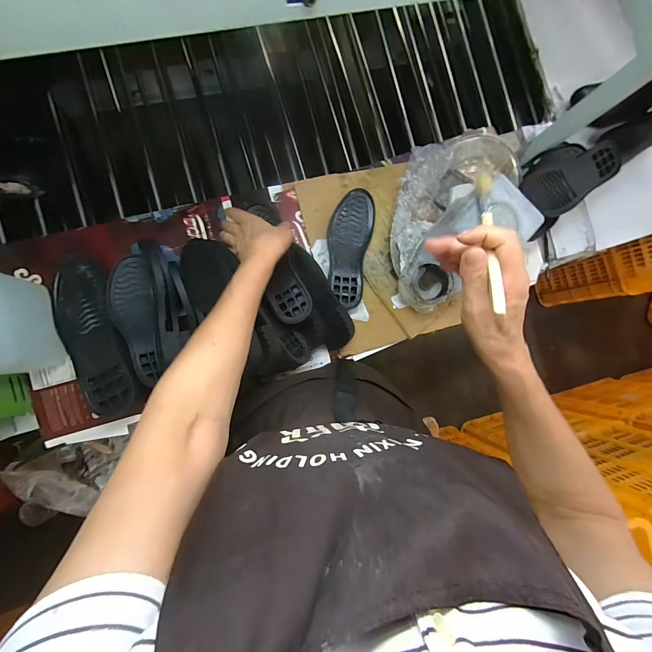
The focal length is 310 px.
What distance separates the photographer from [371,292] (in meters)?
0.559

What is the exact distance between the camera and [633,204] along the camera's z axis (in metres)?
0.708

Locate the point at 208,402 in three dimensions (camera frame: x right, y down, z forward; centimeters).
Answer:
(-10.3, 6.7, 27.4)

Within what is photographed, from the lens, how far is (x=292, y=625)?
0.441ft

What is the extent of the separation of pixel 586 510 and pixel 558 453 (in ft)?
0.197

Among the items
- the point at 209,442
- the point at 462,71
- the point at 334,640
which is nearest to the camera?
the point at 334,640

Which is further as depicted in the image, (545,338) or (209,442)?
(545,338)

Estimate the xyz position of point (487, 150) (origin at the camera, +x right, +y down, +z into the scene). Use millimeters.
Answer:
(305, -331, 587)

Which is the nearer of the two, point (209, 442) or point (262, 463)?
point (262, 463)

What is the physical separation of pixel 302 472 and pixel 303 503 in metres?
0.025

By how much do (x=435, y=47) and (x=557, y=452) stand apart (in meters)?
0.834

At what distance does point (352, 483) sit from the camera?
0.197 metres

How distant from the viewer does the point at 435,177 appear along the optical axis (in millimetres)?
575

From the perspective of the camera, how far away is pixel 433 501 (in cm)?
17.9

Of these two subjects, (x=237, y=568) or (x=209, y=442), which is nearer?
(x=237, y=568)

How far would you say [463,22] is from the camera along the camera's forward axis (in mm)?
685

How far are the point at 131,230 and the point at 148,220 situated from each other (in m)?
0.032

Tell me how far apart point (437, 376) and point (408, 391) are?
0.469 ft

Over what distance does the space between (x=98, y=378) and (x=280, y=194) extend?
1.351 ft

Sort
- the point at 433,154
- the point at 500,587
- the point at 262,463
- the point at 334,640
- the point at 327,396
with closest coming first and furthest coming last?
1. the point at 334,640
2. the point at 500,587
3. the point at 262,463
4. the point at 327,396
5. the point at 433,154

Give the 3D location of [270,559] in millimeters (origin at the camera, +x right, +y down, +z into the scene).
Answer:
(-28, 119, 159)

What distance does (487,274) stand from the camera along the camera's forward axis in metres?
0.261

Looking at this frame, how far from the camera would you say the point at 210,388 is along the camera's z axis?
0.924 feet
